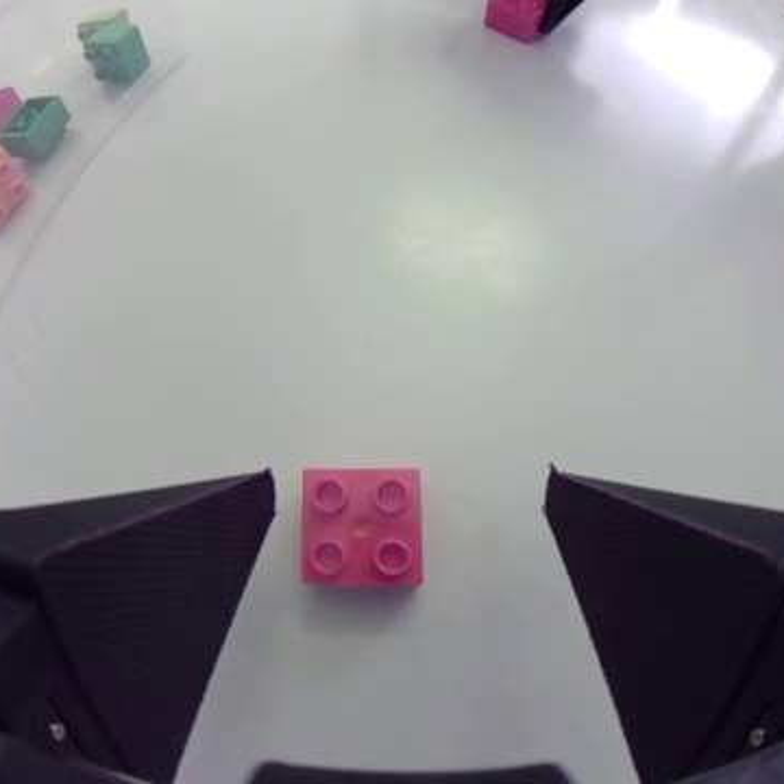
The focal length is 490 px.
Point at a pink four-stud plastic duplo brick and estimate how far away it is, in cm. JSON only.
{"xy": [364, 541], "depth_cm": 12.2}
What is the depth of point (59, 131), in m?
0.203
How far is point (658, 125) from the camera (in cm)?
22.1
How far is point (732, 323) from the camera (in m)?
0.173
